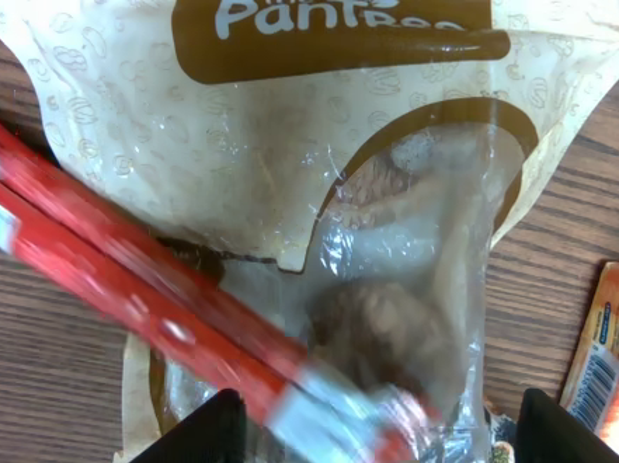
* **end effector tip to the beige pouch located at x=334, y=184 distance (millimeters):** 52
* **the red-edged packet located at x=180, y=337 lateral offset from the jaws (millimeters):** left by 48
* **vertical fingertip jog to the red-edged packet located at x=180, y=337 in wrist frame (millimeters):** up by 3
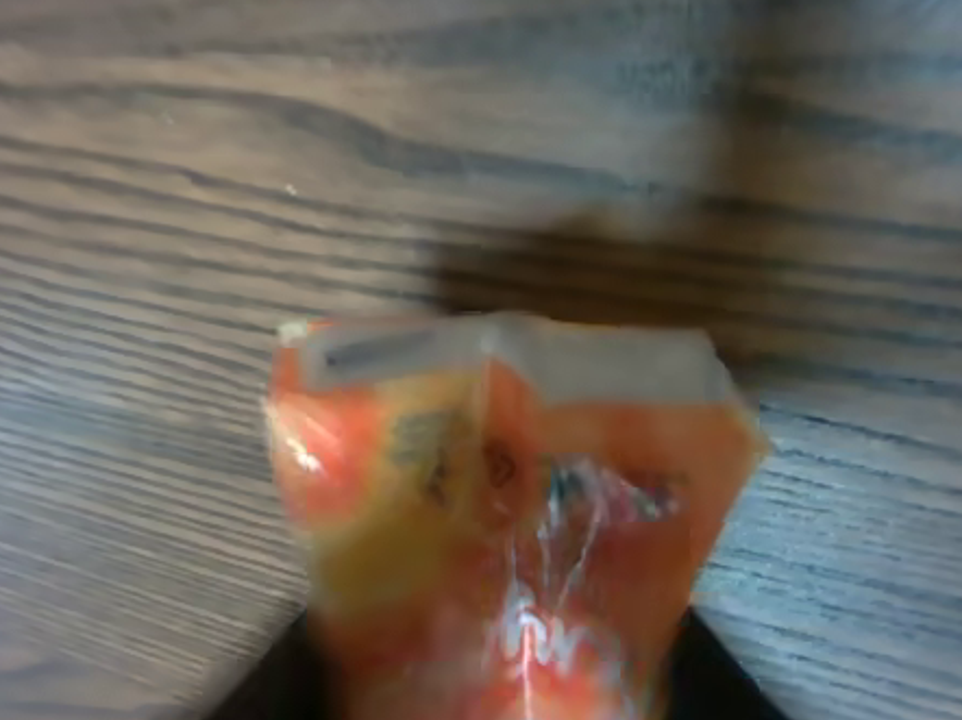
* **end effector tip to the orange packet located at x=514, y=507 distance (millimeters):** 29
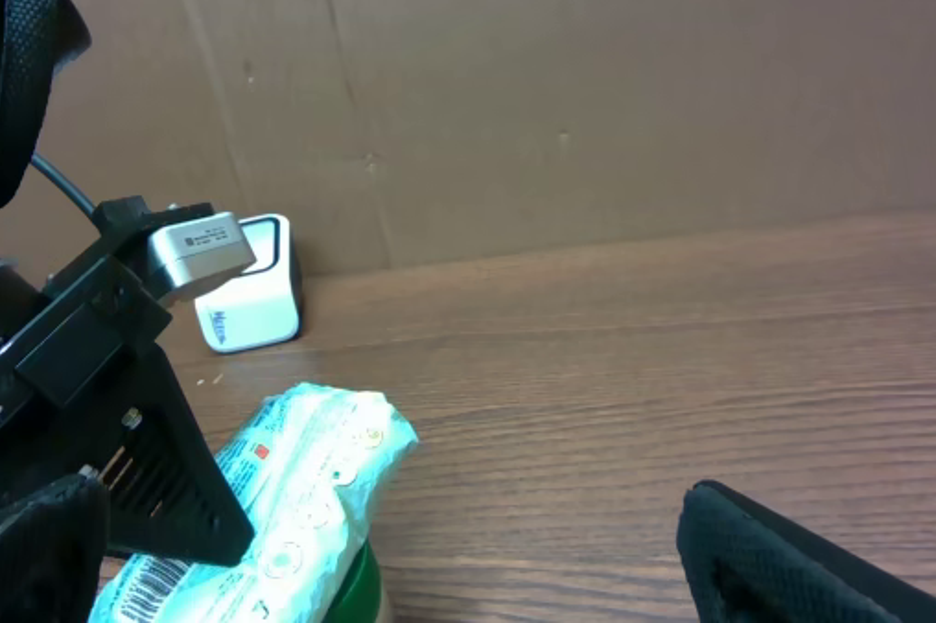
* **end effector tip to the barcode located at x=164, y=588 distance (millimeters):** 128
